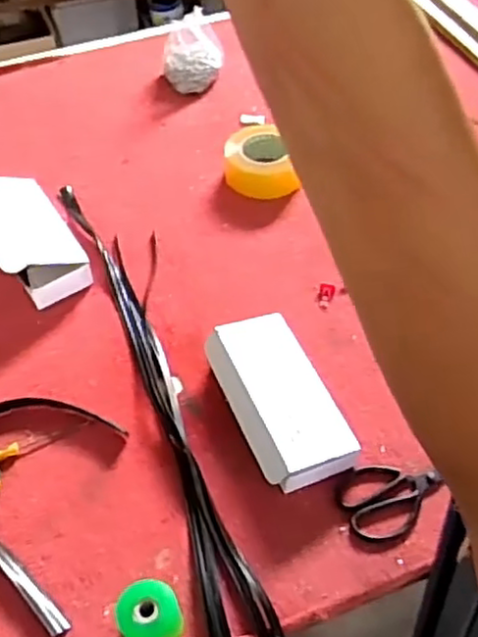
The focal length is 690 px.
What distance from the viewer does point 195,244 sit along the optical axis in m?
1.073

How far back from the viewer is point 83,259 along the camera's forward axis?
1.003 meters

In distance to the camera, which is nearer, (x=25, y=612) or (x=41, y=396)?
(x=25, y=612)

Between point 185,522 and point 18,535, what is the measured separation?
18.5cm

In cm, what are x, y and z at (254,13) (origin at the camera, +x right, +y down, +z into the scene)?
(0.5, -8.8, 20.3)

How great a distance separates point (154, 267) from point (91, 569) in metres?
0.462

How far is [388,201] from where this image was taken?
0.744ft

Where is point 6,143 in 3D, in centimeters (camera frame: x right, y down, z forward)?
(-41.4, -31.1, 126.2)

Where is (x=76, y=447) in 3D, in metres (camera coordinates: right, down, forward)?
(-0.197, 0.156, 0.834)

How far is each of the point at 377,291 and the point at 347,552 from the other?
21.57 inches

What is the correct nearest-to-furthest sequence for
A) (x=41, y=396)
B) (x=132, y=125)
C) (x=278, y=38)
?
1. (x=278, y=38)
2. (x=41, y=396)
3. (x=132, y=125)

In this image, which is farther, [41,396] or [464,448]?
[41,396]

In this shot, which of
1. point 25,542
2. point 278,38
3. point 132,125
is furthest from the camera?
point 132,125

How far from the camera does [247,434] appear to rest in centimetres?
80.5

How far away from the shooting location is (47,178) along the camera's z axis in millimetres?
1205

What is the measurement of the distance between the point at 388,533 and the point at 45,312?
1.842 ft

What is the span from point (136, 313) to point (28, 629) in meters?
0.433

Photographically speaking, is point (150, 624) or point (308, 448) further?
point (308, 448)

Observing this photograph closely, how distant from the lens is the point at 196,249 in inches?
41.96

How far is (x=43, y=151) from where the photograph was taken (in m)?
1.248

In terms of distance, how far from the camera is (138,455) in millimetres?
827

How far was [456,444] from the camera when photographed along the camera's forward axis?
10.78 inches

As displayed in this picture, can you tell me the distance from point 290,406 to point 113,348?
0.273 m
